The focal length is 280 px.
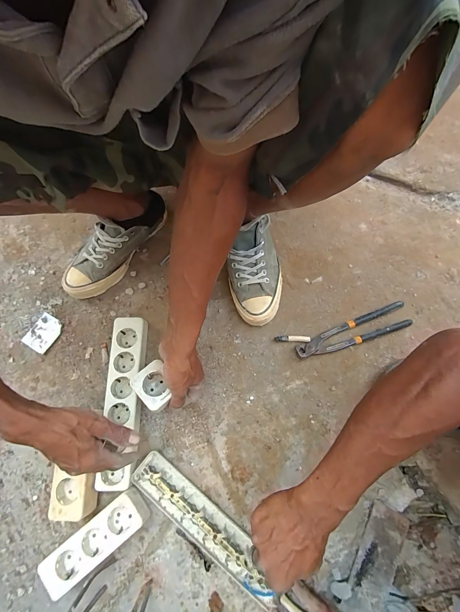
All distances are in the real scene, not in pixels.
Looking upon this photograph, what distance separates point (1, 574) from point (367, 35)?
0.781 meters

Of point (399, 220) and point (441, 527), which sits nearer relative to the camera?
point (441, 527)

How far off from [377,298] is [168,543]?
56.9 centimetres

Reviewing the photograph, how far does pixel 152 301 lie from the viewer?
56.6cm

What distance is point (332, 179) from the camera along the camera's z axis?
24.3 cm

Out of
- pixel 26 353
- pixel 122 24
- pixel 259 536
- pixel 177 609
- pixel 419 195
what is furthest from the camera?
pixel 419 195

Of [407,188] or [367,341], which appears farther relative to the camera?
[407,188]

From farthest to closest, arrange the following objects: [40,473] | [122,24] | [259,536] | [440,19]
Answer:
[40,473]
[259,536]
[122,24]
[440,19]

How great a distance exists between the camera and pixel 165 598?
416 mm

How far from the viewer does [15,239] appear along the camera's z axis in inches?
24.98

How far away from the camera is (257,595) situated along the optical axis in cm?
40.0

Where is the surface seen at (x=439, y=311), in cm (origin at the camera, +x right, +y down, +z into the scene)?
(40.6, 1.1, 52.1)

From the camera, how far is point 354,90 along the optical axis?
16.9cm

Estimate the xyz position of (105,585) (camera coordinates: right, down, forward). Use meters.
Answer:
(-0.195, 0.439, 0.425)

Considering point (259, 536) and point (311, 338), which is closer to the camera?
point (259, 536)

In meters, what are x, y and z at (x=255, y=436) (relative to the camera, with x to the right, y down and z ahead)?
(0.046, 0.230, 0.476)

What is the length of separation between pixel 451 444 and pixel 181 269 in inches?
20.39

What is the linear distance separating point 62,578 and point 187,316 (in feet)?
1.418

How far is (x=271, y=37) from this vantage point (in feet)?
0.521

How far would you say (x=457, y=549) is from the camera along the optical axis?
43.3cm

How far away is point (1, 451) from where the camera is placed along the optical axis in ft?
1.619

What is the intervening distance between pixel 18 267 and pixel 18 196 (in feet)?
1.157

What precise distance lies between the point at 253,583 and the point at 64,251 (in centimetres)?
70.5
